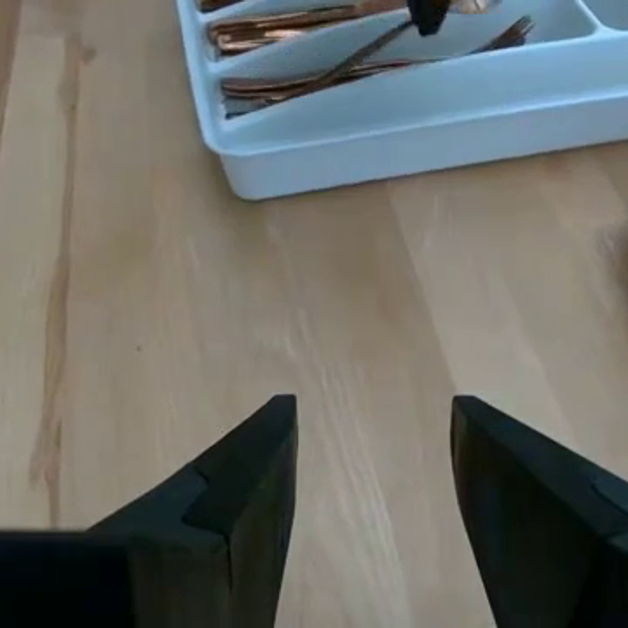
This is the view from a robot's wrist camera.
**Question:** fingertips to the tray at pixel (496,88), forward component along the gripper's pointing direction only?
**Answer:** 28.9 cm.

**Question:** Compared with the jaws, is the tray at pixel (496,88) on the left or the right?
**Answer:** Right.

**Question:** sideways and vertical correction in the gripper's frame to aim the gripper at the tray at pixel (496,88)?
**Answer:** Right: 9.8 cm, up: 6.7 cm.

